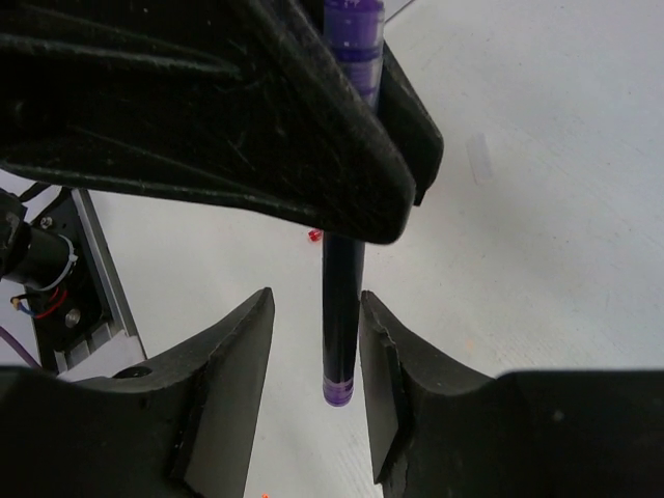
Say whether the spot at pixel (x=612, y=347) is located less than 52 centimetres from the camera that shot this.
yep

depth from camera for the spot at pixel (x=83, y=150)
In centimetres, please. Number only.
7.7

quick check: the spot at pixel (x=443, y=58) or the spot at pixel (x=601, y=155) closer to cam?
spot at pixel (x=601, y=155)

Could you check which is nearer to the camera, the spot at pixel (x=543, y=70) or the spot at pixel (x=177, y=108)?
spot at pixel (x=177, y=108)

distance camera the spot at pixel (x=395, y=150)
In centimetres, please. Number only.
6.5

